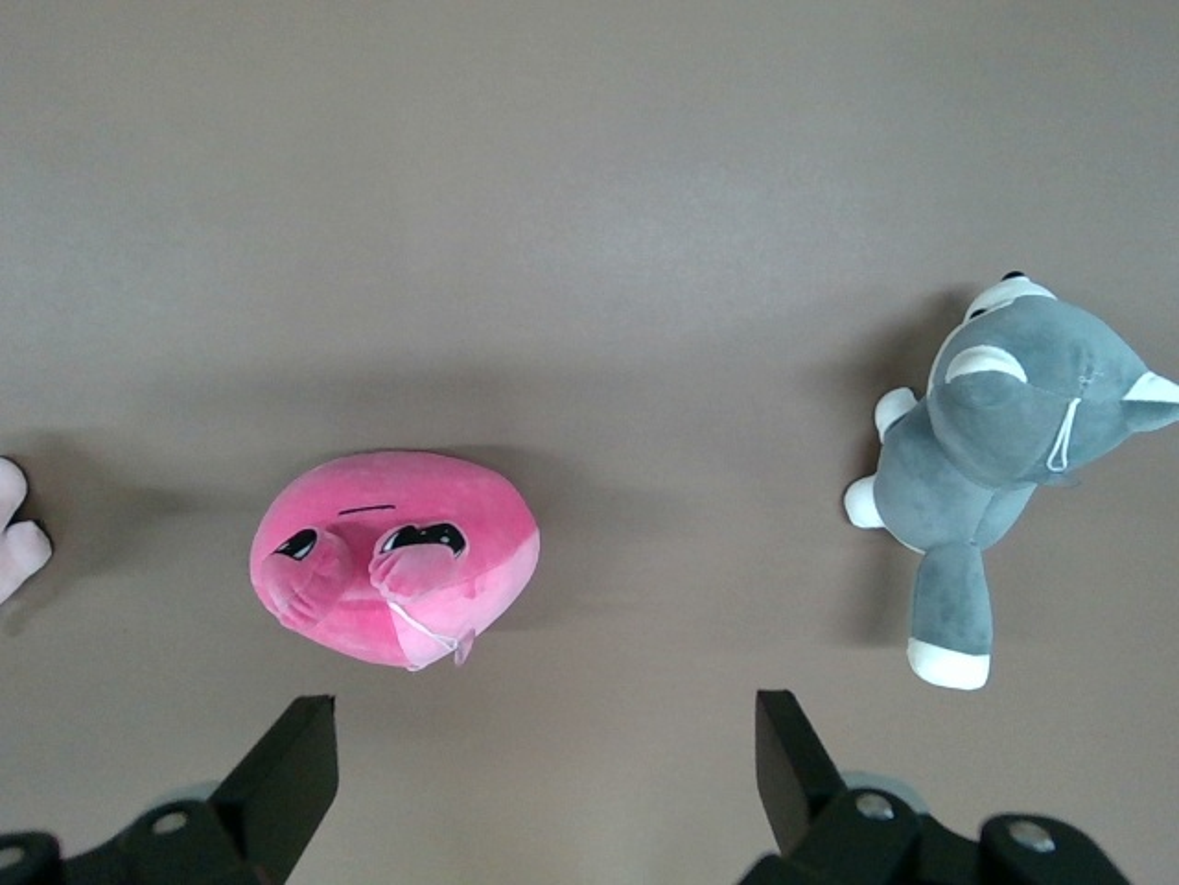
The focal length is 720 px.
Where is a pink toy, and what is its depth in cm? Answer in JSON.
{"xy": [391, 554], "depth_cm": 37.6}
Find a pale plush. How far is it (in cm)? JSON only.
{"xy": [1038, 391], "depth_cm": 39.8}
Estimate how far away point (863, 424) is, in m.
0.553
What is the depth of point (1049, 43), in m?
0.500
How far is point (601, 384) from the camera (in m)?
0.544
